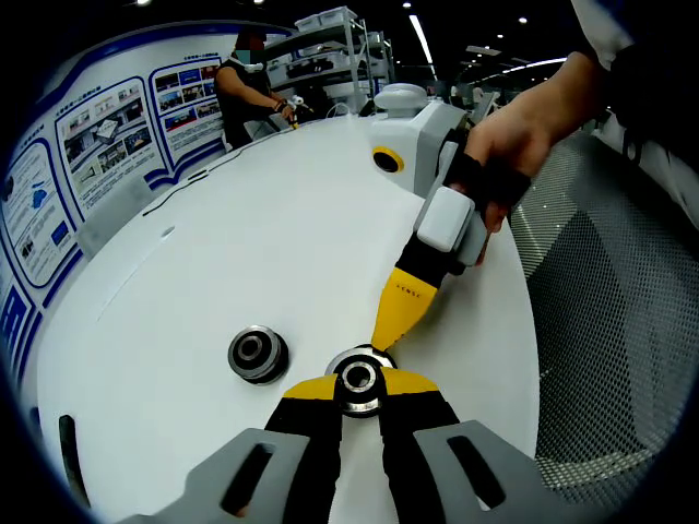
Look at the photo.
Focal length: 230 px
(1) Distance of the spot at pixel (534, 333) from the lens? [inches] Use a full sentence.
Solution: The distance between the lens and the spot at pixel (534, 333) is 5.4 inches.
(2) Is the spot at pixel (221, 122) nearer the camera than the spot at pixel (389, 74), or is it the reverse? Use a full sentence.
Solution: Between the spot at pixel (221, 122) and the spot at pixel (389, 74), the one that comes first in depth is the spot at pixel (221, 122).
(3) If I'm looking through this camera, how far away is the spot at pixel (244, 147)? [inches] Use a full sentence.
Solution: Measured from the camera, the spot at pixel (244, 147) is 40.6 inches away.
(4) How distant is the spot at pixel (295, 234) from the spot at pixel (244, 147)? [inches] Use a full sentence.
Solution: Measured in 3D, the distance from the spot at pixel (244, 147) to the spot at pixel (295, 234) is 43.7 inches.
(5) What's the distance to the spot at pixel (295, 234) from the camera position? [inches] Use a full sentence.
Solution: The camera's distance to the spot at pixel (295, 234) comes out to 10.9 inches.
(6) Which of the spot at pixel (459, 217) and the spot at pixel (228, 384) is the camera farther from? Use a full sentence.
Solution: Of the spot at pixel (459, 217) and the spot at pixel (228, 384), the one farther from the camera is the spot at pixel (228, 384).
